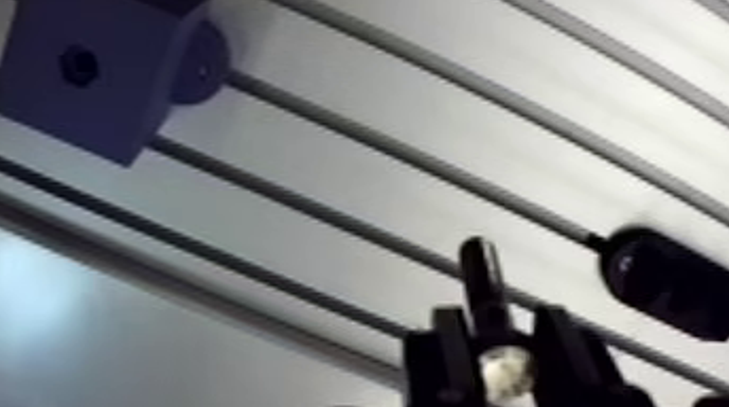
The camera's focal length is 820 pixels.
* **point (x=164, y=289) distance from lens:** 18.0 in
* **point (x=649, y=155) depth value:** 16.8 in
* **point (x=490, y=124) observed depth:** 16.6 in
* **true distance point (x=410, y=259) to point (x=649, y=155):** 5.7 in
* **estimated 3D distance, point (x=189, y=374) to point (x=164, y=289):** 2.3 in
* **point (x=189, y=374) z-depth:** 18.8 in
* **distance from point (x=318, y=355) to point (x=641, y=162):** 8.5 in
